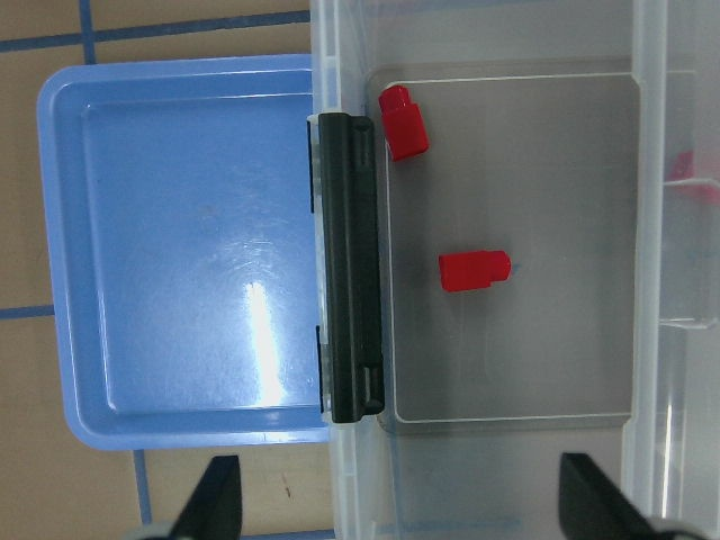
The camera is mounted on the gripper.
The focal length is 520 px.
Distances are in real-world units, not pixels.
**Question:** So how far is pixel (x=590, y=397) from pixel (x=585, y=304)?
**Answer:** Somewhere around 9 cm.

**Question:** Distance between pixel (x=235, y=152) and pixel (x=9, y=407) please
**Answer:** Roughly 32 cm.

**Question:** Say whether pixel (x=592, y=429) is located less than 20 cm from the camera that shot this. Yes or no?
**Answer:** no

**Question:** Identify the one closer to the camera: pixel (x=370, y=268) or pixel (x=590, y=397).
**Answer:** Pixel (x=370, y=268) is closest.

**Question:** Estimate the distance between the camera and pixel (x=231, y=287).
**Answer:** The depth is 47 cm.

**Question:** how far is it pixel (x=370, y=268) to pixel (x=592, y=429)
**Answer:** Close to 31 cm.

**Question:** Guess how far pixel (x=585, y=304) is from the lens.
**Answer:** Roughly 47 cm.

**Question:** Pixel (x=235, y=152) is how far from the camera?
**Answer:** Estimated at 46 cm.

